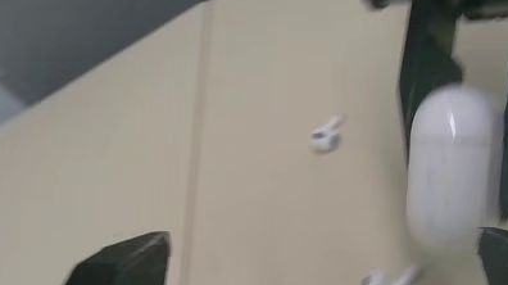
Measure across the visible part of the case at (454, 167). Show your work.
True span: about 2.4 cm
Edges: (408, 164), (500, 171)
Span in pixels = sqrt((500 - 408)^2 + (171 - 164)^2) = 92 px
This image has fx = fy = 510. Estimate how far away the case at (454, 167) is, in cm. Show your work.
Depth = focal length * true span / span in pixels = 510 * 2.4 / 92 = 13.3 cm
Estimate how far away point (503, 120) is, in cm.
13.5
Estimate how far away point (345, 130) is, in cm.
32.6
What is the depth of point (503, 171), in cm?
13.0
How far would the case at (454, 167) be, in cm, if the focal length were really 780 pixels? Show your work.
Depth = focal length * true span / span in pixels = 780 * 2.4 / 92 = 20.3 cm
